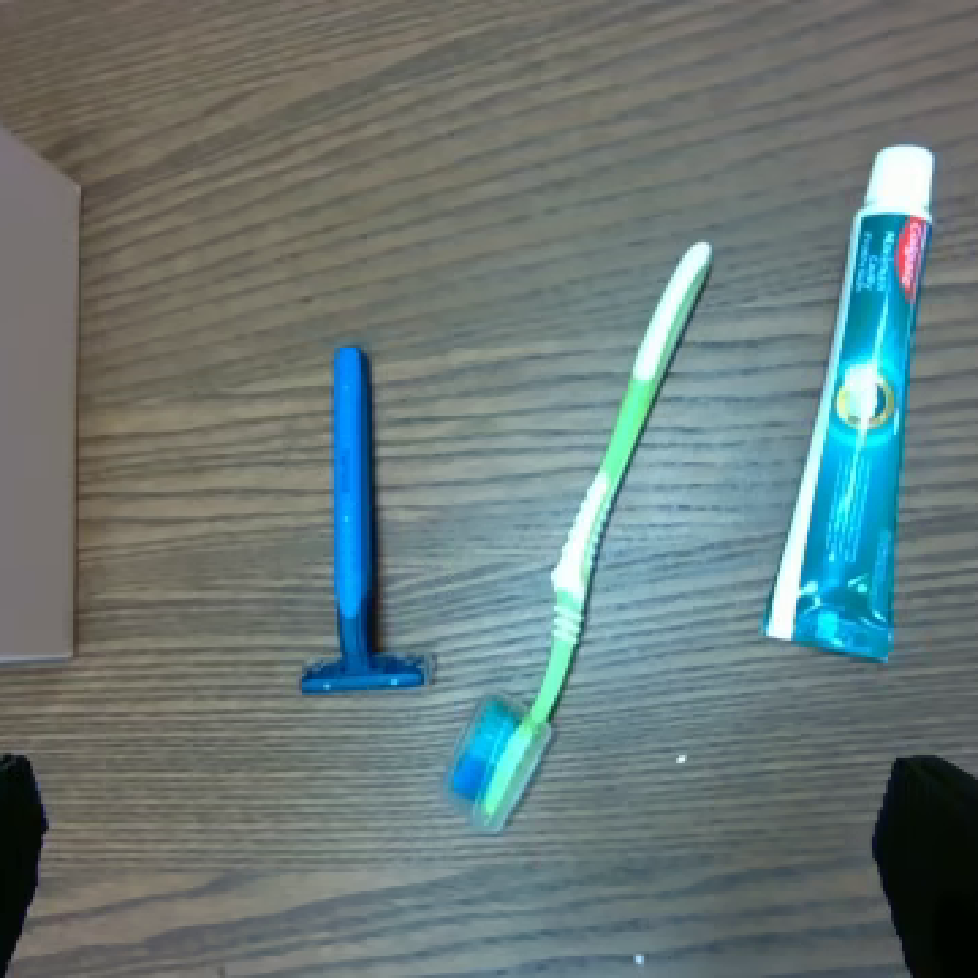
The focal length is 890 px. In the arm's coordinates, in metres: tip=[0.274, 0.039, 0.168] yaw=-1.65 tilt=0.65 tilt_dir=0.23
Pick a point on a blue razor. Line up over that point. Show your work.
Blue razor: at (365, 669)
Going straight down, the gripper lands at: (582, 707)
Gap right in the picture ≈ -0.065 m
Gap up in the picture ≈ 0.011 m
Picture right, in the arm's axes = (cos(yaw), sin(yaw)) = (cos(-1.65), sin(-1.65)) = (-0.079, -0.997)
Picture up, in the arm's axes = (-sin(yaw), cos(yaw)) = (0.997, -0.079)
Move = gap right × picture right + gap up × picture up = -0.065 × (-0.079, -0.997) + 0.011 × (0.997, -0.079) = (0.016, 0.064) m
New position = tip + move = (0.274, 0.039) + (0.016, 0.064) = (0.290, 0.103) m
Length of the move = √(0.016² + 0.064²) = 0.066 m
Lined up before moving (within 0.02 m)? 0.066 ≥ 0.02, so no
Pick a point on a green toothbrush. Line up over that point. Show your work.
Green toothbrush: at (503, 743)
Going straight down, the gripper lands at: (582, 707)
Gap right in the picture ≈ -0.021 m
Gap up in the picture ≈ -0.010 m
Picture right, in the arm's axes = (cos(yaw), sin(yaw)) = (cos(-1.65), sin(-1.65)) = (-0.079, -0.997)
Picture up, in the arm's axes = (-sin(yaw), cos(yaw)) = (0.997, -0.079)
Move = gap right × picture right + gap up × picture up = -0.021 × (-0.079, -0.997) + (-0.010) × (0.997, -0.079) = (-0.008, 0.022) m
New position = tip + move = (0.274, 0.039) + (-0.008, 0.022) = (0.266, 0.061) m
Length of the move = √((-0.008)² + 0.022²) = 0.023 m
Lined up before moving (within 0.02 m)? 0.023 ≥ 0.02, so no
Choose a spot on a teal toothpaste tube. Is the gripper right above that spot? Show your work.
Teal toothpaste tube: at (829, 601)
Going straight down, the gripper lands at: (582, 707)
Gap right in the picture ≈ 0.070 m
Gap up in the picture ≈ 0.031 m
Picture right, in the arm's axes = (cos(yaw), sin(yaw)) = (cos(-1.65), sin(-1.65)) = (-0.079, -0.997)
Picture up, in the arm's axes = (-sin(yaw), cos(yaw)) = (0.997, -0.079)
Move = gap right × picture right + gap up × picture up = 0.070 × (-0.079, -0.997) + 0.031 × (0.997, -0.079) = (0.025, -0.072) m
New position = tip + move = (0.274, 0.039) + (0.025, -0.072) = (0.299, -0.033) m
Length of the move = √(0.025² + (-0.072)²) = 0.076 m
Lined up (within 0.02 m)? 0.076 ≥ 0.02, so no
